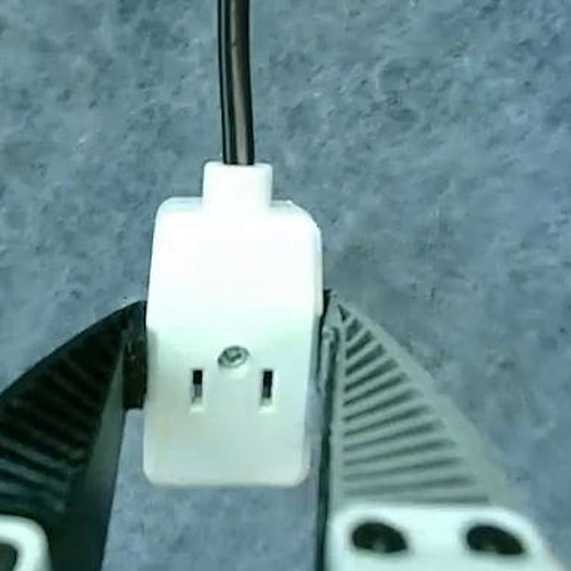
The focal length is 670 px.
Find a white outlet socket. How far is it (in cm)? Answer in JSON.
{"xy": [235, 250], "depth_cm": 11.8}
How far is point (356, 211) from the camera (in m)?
0.156
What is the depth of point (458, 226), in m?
0.155
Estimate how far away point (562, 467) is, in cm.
17.1
